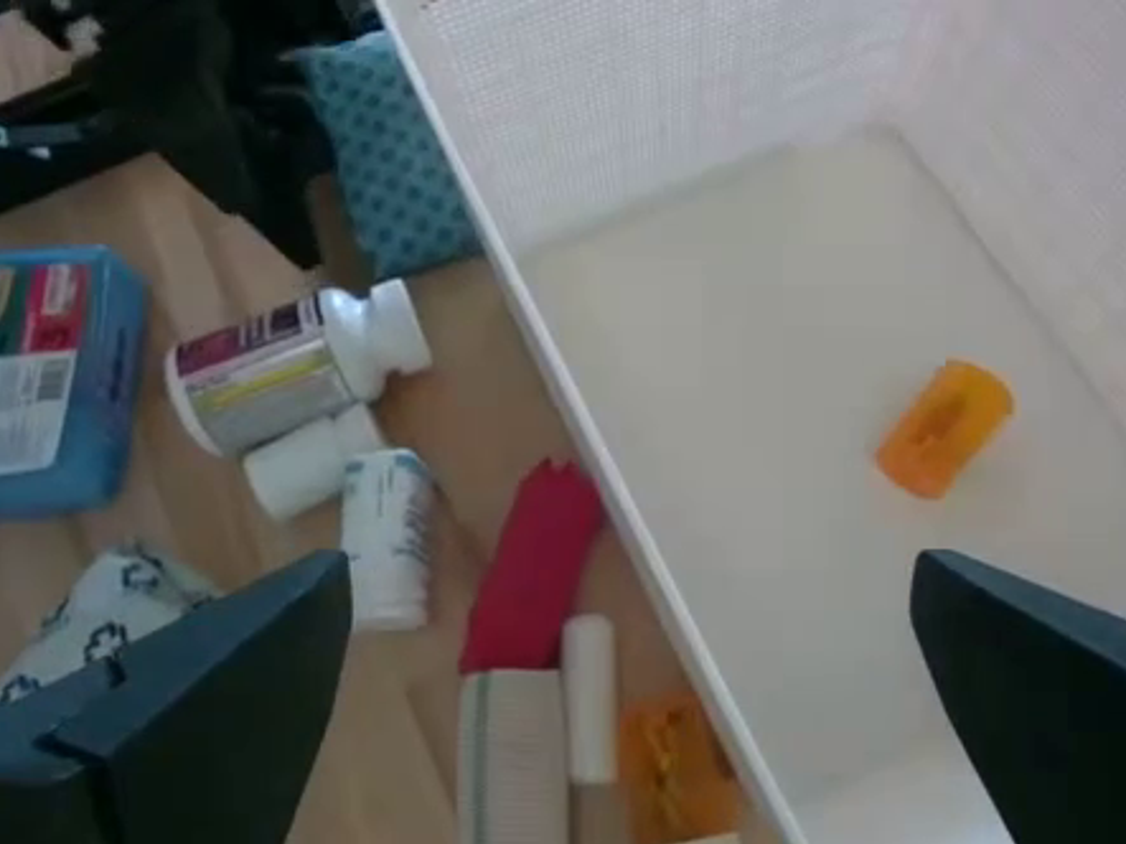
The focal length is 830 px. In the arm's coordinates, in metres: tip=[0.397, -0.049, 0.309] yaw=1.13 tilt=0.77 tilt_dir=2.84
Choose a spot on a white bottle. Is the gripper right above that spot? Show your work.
White bottle: pixel (265, 377)
Going straight down, the gripper lands at: (680, 754)
Error right in the picture ≈ -0.203 m
Error up in the picture ≈ 0.180 m
Picture right, in the arm's axes = (cos(yaw), sin(yaw)) = (cos(1.13), sin(1.13)) = (0.427, 0.904)
Picture up, in the arm's axes = (-sin(yaw), cos(yaw)) = (-0.904, 0.427)
Move = error right × picture right + error up × picture up = -0.203 × (0.427, 0.904) + 0.180 × (-0.904, 0.427) = (-0.249, -0.107) m
New position = tip + move = (0.397, -0.049) + (-0.249, -0.107) = (0.148, -0.156) m
Length of the move = √((-0.249)² + (-0.107)²) = 0.271 m
Lined up (within 0.02 m)? 0.271 ≥ 0.02, so no
